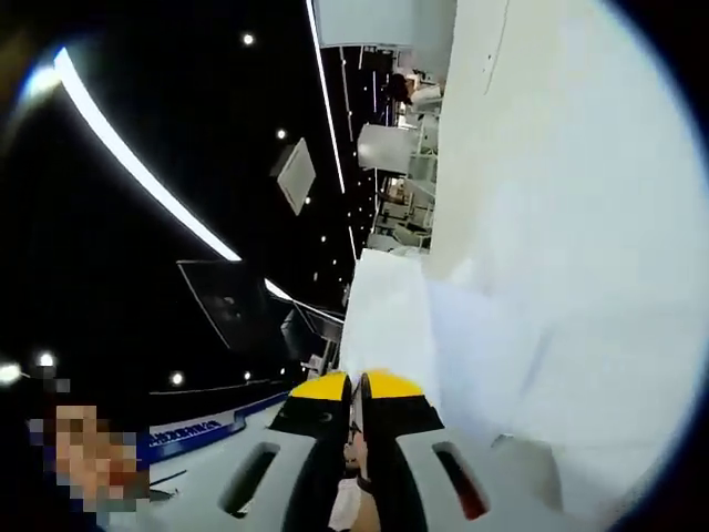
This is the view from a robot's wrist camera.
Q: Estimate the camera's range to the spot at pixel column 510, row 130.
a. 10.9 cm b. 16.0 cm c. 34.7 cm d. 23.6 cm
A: b
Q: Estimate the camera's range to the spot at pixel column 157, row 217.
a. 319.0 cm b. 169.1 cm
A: b
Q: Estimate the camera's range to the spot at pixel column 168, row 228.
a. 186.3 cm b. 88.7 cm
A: a
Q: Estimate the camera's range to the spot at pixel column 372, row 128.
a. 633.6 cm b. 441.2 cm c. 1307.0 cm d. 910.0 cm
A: a
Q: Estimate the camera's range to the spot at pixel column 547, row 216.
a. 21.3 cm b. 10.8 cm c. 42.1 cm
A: b
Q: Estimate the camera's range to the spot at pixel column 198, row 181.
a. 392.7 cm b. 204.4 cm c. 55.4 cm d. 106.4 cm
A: b
